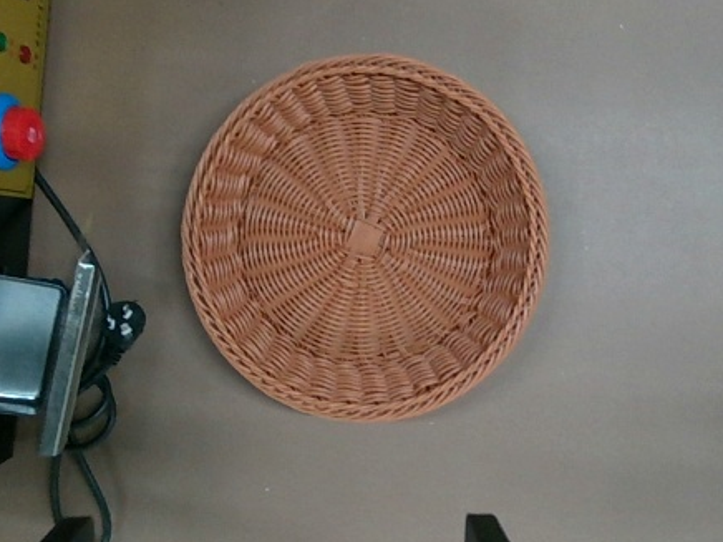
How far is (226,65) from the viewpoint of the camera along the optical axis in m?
0.56

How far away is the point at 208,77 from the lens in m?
0.56

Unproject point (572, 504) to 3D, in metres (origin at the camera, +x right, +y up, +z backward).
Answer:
(0.191, -0.211, -0.578)

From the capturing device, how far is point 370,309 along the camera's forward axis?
553mm

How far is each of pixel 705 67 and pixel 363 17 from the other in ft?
1.00

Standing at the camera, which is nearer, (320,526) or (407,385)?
(407,385)

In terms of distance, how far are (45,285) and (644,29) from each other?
21.38 inches

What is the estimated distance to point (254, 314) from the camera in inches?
21.46

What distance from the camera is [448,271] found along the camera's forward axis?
0.55 metres

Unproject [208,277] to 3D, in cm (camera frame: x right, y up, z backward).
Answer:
(-12.3, -0.5, -51.9)

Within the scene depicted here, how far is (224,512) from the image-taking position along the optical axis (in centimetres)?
57.8

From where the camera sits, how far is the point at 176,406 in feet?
1.88

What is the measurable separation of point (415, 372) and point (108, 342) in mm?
260

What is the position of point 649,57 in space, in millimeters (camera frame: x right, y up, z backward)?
(253, 188, -558)

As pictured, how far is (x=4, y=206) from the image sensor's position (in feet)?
1.66

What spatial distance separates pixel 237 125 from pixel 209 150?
3.0 cm

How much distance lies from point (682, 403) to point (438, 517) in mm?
243

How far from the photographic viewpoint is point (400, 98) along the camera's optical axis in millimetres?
528

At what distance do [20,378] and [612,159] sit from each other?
1.714ft

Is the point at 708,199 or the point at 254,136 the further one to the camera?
the point at 708,199
